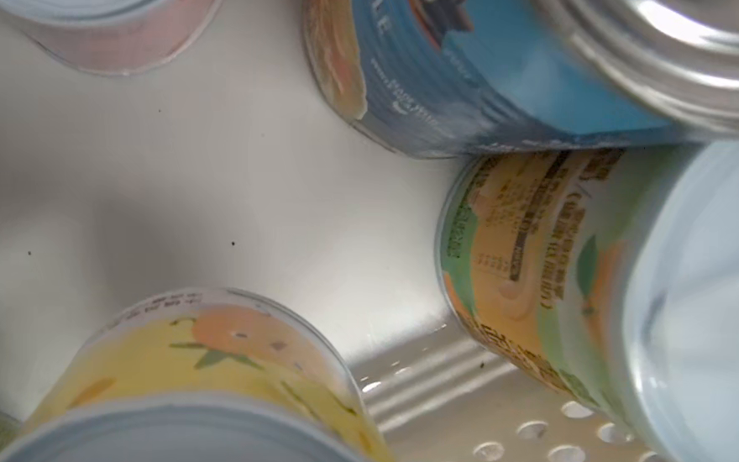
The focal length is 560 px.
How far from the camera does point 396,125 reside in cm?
14.5

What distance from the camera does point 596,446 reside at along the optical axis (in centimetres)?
18.2

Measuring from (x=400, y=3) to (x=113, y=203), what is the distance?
0.338 ft

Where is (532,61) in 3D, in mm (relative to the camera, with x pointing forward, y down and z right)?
(88, -21, 20)

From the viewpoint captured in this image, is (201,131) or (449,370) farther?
(449,370)

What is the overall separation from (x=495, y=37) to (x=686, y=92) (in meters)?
0.023

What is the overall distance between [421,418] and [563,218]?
8.7 cm

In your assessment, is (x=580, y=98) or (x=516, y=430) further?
(x=516, y=430)

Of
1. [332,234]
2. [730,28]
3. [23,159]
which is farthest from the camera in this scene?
[332,234]

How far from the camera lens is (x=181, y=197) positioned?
0.550 feet

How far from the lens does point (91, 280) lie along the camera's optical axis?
161mm

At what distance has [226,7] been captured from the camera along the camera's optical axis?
166 millimetres

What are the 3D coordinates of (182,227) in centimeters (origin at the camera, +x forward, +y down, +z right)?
(16.9, -0.1, -5.8)

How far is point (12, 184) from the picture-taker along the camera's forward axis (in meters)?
0.150

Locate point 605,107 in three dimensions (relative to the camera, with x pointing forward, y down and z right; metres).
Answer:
(0.090, -0.015, 0.029)

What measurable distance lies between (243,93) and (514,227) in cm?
8.2

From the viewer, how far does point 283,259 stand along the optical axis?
0.180 meters

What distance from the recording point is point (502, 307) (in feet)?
0.534

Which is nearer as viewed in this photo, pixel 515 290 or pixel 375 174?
pixel 515 290

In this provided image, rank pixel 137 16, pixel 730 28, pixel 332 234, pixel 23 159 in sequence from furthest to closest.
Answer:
pixel 332 234
pixel 23 159
pixel 137 16
pixel 730 28

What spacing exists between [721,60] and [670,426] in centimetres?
6.4

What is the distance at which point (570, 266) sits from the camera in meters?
0.136
